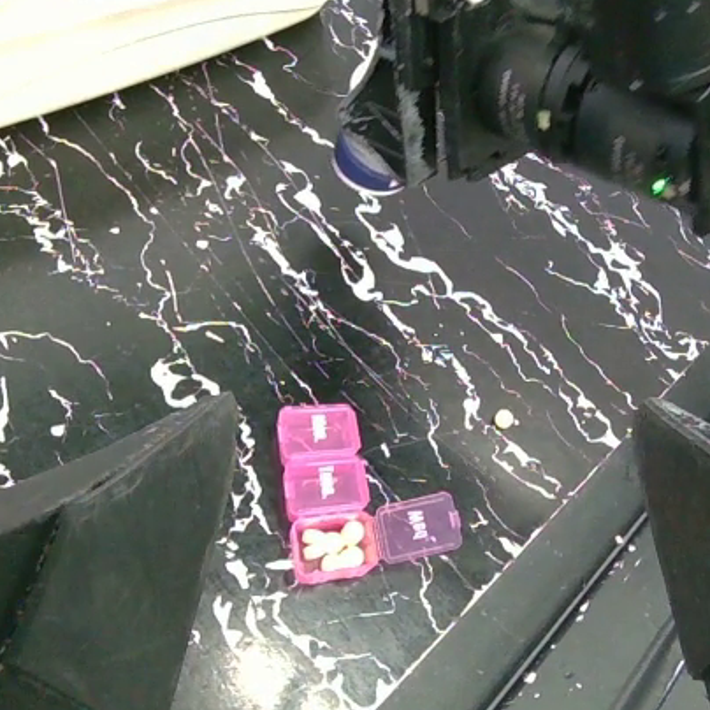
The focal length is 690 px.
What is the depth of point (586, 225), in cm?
53.8
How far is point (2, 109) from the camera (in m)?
0.384
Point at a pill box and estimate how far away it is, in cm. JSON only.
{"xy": [410, 529], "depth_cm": 33.2}
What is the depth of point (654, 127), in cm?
24.1
